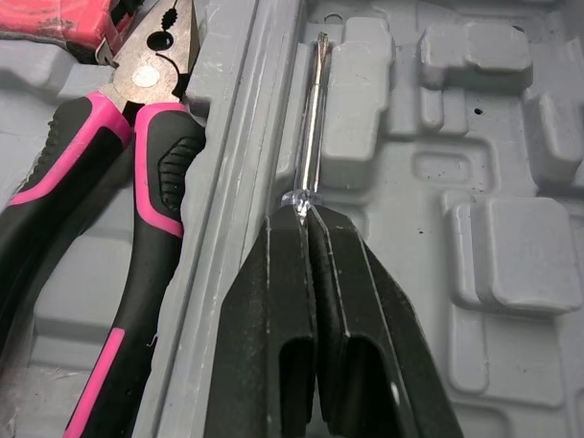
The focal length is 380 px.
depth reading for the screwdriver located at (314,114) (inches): 4.6
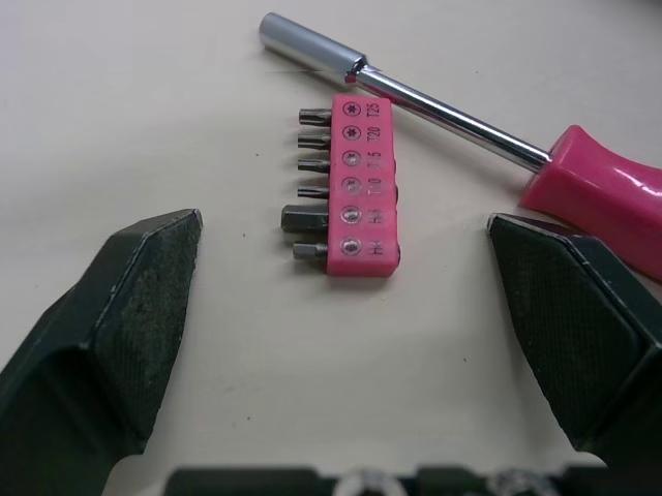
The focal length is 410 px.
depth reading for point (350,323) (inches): 3.8
